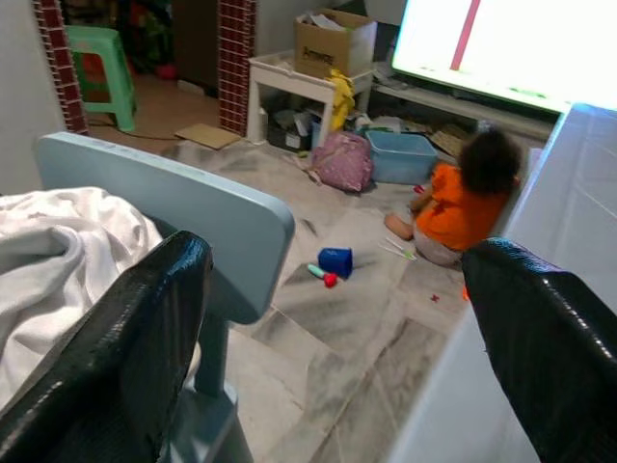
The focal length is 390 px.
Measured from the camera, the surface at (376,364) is 1.089 metres away.
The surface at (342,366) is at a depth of 1.070 metres.
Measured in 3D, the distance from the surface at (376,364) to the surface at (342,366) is 0.098 metres.
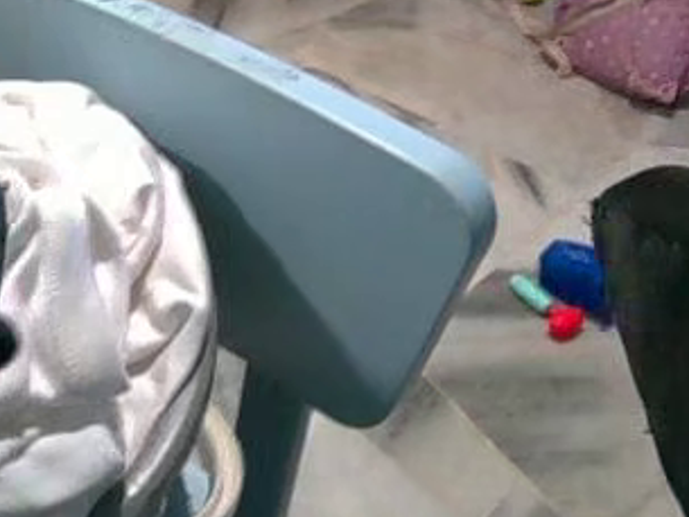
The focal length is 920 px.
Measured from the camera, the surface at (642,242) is 0.094 metres away.
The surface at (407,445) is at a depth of 1.150 metres.
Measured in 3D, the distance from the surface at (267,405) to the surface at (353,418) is 0.082 metres.
